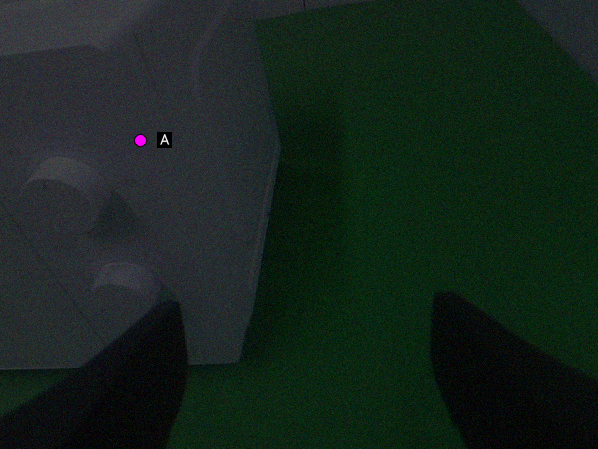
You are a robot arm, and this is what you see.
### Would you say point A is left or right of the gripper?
Left.

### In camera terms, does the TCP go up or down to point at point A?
Up.

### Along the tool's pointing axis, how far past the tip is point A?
About 11.0 cm.

